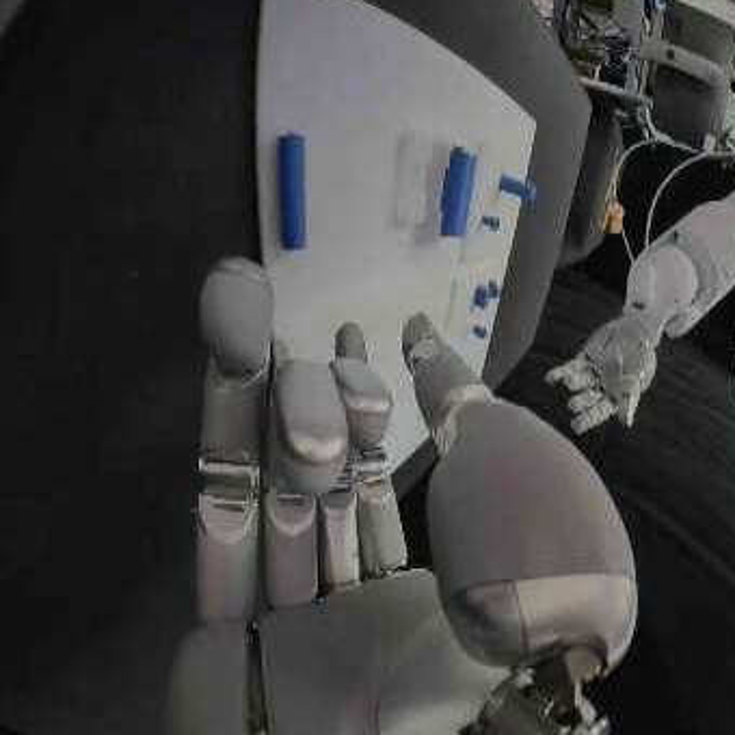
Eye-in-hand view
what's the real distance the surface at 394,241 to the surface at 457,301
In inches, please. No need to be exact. 6
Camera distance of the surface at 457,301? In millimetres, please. 338
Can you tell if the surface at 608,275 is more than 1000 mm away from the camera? Yep.
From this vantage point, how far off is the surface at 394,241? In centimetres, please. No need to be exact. 23
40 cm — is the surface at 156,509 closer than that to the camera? Yep.
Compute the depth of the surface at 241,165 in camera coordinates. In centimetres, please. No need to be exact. 14
